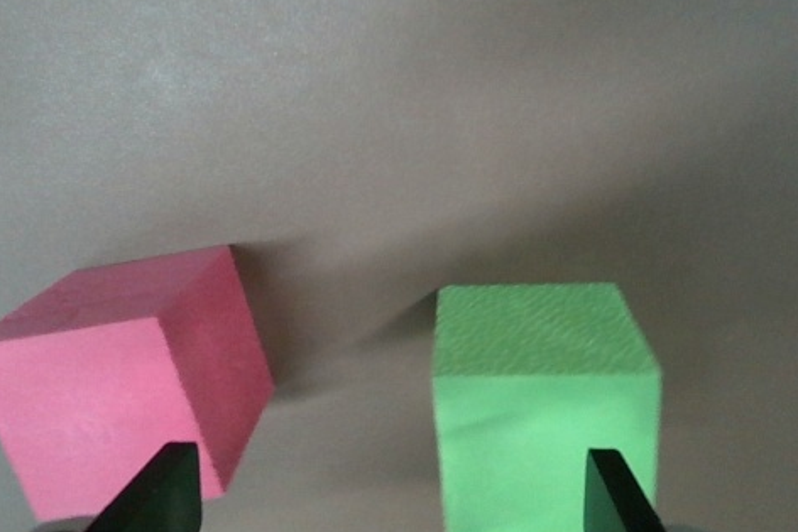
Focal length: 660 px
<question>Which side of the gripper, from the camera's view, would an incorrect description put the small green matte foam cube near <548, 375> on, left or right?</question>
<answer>left</answer>
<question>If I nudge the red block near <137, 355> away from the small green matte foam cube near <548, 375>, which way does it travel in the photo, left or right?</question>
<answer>left</answer>
